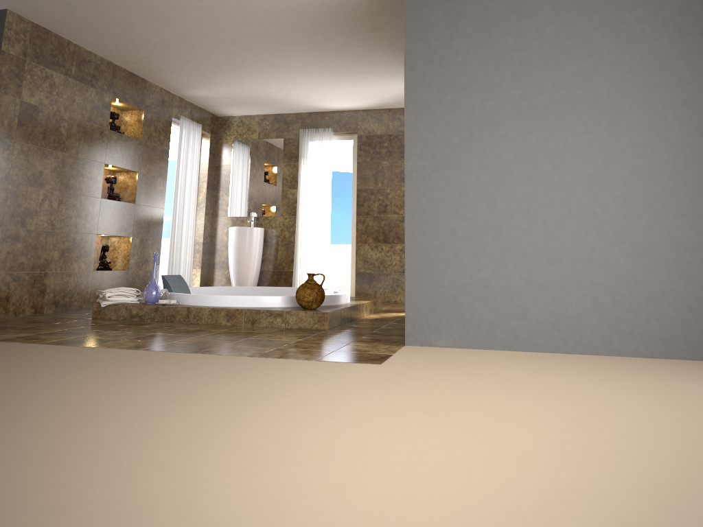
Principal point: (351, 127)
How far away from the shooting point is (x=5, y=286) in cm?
482

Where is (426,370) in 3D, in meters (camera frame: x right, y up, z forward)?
(0.35, -1.13, 2.75)

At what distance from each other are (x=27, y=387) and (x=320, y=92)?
17.3 feet

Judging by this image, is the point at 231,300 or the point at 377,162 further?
the point at 377,162

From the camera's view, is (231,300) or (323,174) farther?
(323,174)

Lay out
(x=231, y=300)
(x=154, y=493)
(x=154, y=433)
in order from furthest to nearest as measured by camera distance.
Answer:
(x=231, y=300) > (x=154, y=433) > (x=154, y=493)

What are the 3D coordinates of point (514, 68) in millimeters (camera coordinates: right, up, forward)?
(1038, 375, 3776)

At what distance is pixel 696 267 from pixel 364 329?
226cm

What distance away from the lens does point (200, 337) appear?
12.3ft

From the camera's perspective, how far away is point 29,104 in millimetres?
5142

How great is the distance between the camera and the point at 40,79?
17.3ft

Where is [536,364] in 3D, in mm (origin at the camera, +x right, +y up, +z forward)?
(933, -1195, 2992)

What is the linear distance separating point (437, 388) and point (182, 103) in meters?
5.96

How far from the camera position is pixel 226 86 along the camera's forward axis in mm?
7051

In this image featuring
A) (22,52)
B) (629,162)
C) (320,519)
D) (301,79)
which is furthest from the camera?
(301,79)

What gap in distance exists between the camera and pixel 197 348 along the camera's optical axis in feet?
10.8

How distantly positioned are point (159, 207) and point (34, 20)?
8.73 feet

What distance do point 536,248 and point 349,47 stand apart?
9.42 feet

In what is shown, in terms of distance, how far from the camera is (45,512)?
3.79ft

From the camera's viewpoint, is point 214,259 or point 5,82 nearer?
point 5,82

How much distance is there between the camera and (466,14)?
3.94 meters

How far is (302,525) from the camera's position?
1.12 m

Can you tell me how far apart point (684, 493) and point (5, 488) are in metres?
1.48
